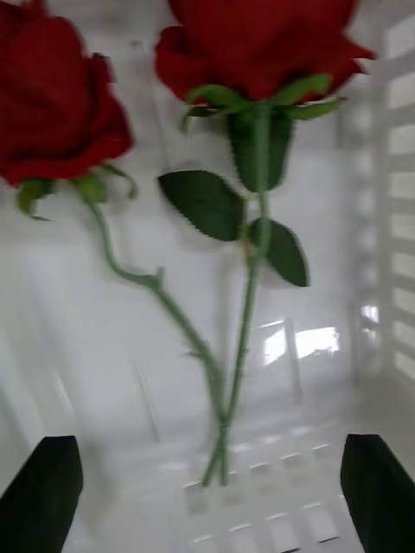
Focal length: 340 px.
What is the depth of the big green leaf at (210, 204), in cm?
20.2
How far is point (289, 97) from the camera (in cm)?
16.7
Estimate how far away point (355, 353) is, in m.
0.25
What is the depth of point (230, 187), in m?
0.20
